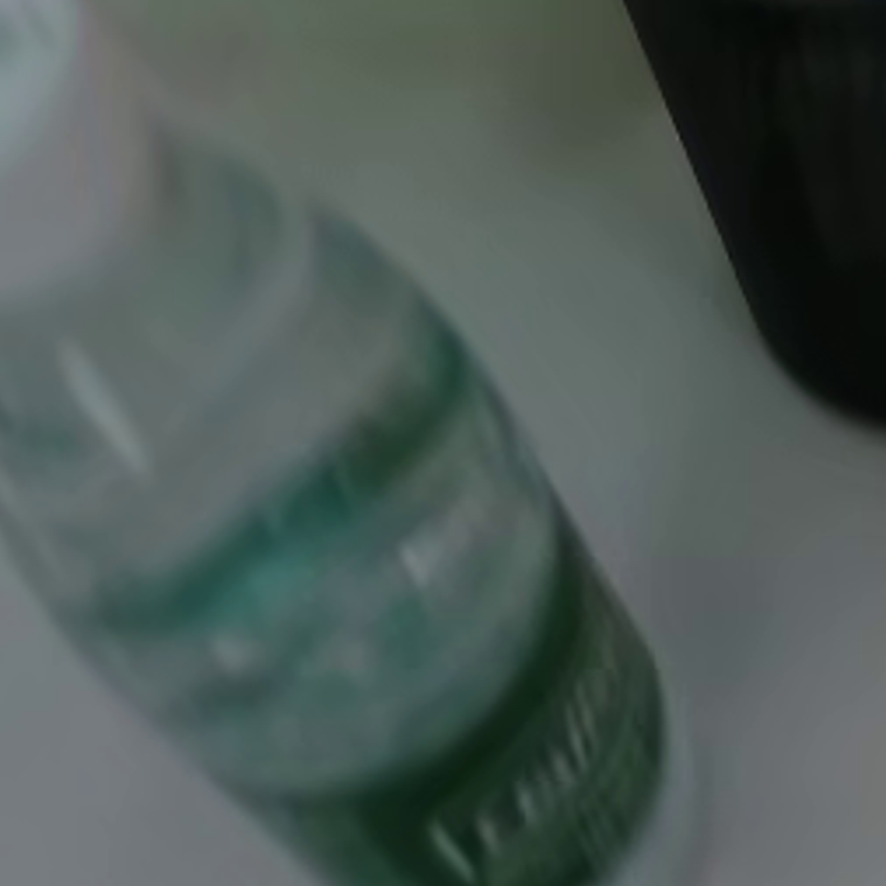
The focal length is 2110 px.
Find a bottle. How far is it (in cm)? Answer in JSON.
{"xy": [264, 492], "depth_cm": 23.7}
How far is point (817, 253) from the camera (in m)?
0.326
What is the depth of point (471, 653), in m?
0.261
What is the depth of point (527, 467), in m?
0.270
